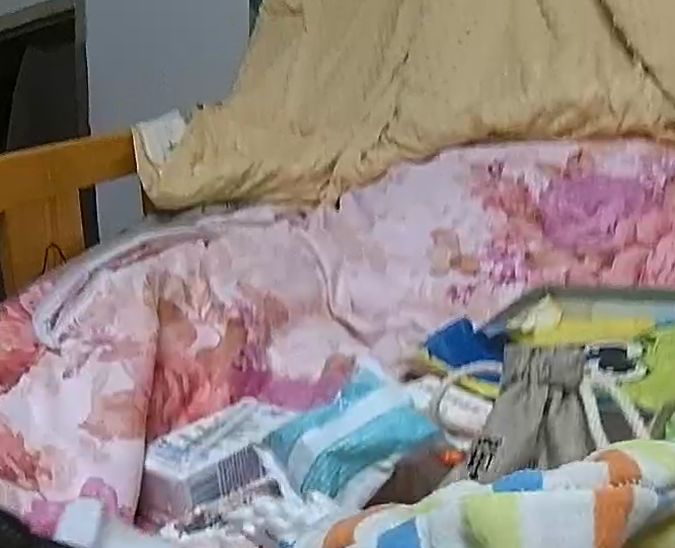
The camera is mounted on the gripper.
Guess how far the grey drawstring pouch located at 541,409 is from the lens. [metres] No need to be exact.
0.33 m.
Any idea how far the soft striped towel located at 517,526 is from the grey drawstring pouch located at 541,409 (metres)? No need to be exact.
0.24 m.
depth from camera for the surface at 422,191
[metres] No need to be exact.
0.87 m.
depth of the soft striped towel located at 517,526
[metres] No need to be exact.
0.10 m.
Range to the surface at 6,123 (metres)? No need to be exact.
1.92 m.
